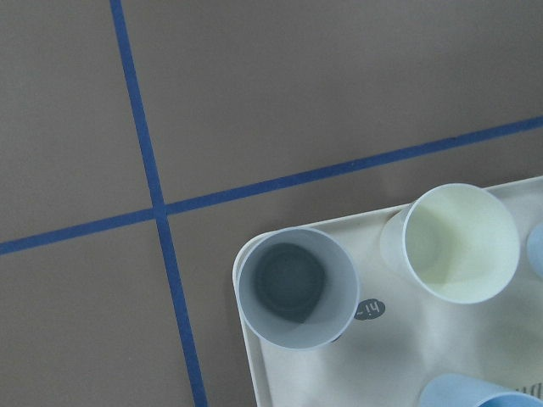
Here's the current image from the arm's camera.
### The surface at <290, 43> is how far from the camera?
It's 0.358 m away.

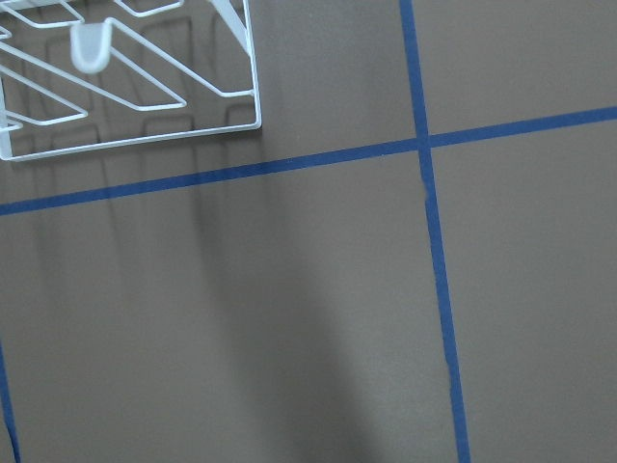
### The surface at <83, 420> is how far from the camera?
It's 0.403 m away.

